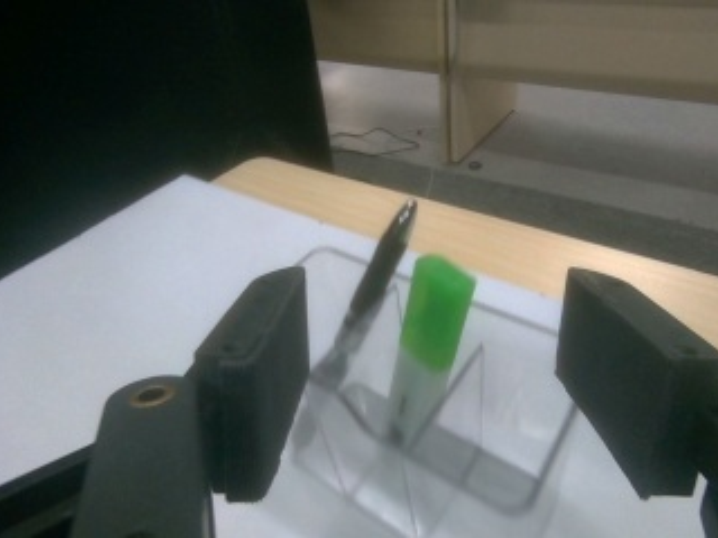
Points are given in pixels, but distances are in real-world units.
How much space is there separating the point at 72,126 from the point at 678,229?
1616mm

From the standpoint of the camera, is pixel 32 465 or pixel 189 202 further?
pixel 189 202

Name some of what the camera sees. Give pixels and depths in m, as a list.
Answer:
- leaning pen (369, 288): 0.201 m
- green marker (429, 326): 0.182 m

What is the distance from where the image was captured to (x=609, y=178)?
1631mm

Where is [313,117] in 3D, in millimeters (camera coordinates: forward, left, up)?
(1452, 134, 449)

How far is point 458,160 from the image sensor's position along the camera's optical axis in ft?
6.026

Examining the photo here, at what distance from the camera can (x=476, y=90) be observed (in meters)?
1.759

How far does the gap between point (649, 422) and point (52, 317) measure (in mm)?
413

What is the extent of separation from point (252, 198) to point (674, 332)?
0.442 metres

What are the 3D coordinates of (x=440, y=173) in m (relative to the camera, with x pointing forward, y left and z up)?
(1.785, -0.304, 0.352)

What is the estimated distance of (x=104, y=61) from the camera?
3.694 ft

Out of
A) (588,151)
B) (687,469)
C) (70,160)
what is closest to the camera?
(687,469)

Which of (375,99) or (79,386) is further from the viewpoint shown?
(375,99)

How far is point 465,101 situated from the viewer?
1722 mm

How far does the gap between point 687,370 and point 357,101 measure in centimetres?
247.3

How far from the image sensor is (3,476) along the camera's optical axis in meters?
0.279

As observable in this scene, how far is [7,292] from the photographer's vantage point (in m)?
0.413

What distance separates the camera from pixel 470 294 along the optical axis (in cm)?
17.4
